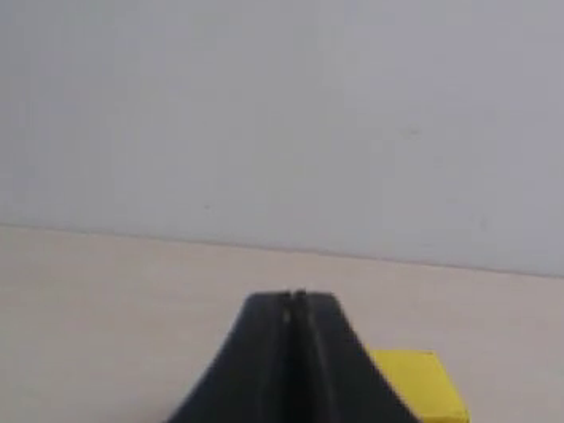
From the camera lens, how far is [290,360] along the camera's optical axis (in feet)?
0.32

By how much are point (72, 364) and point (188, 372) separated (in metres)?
0.08

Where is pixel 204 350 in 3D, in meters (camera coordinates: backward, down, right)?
(-0.557, 0.096, -0.054)

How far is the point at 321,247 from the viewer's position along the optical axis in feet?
2.36

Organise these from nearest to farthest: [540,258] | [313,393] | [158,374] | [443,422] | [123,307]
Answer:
[313,393]
[443,422]
[158,374]
[123,307]
[540,258]

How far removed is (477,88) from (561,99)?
72 millimetres

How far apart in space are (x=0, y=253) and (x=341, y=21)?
34.1 centimetres

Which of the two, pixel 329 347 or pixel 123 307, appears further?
pixel 123 307

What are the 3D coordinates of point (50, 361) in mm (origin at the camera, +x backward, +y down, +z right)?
(-529, 98, -152)

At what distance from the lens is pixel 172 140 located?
0.68 meters

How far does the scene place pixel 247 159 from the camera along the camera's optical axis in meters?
0.68

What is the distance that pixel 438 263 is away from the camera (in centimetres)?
72.2

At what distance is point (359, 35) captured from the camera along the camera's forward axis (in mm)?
628

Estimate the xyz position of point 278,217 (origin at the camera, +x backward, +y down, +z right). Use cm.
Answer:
(-70.7, 0.5, -0.4)

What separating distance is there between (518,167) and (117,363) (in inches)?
14.71

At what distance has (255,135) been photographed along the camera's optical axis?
67.2 centimetres

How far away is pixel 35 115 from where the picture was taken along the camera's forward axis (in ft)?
2.19

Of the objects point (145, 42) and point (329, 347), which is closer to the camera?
point (329, 347)

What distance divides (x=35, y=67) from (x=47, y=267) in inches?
6.53

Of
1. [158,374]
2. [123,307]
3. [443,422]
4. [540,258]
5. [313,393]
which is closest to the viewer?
[313,393]

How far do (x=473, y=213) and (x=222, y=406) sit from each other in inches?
25.31

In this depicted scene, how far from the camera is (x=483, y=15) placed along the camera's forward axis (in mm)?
618
